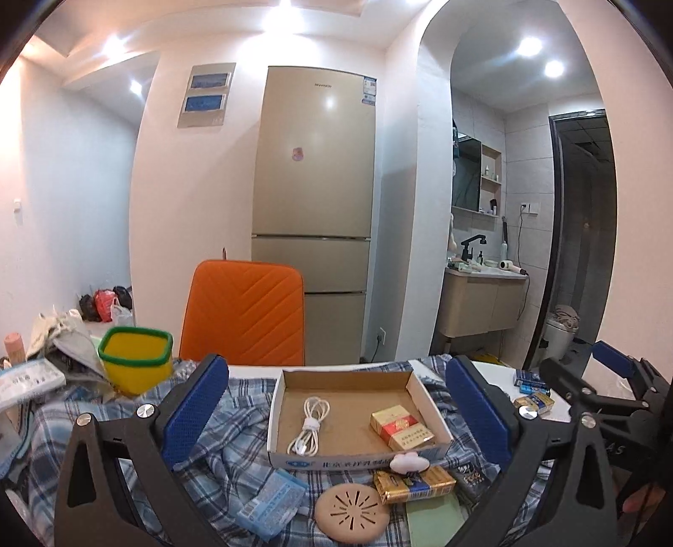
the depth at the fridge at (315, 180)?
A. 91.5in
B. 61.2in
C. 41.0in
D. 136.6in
C
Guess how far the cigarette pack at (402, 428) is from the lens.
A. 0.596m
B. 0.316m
B
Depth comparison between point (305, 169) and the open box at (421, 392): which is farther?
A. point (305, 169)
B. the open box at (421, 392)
A
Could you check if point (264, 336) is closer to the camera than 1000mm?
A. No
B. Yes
B
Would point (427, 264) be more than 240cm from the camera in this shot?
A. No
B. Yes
A
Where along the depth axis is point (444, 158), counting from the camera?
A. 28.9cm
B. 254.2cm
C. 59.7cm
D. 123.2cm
D
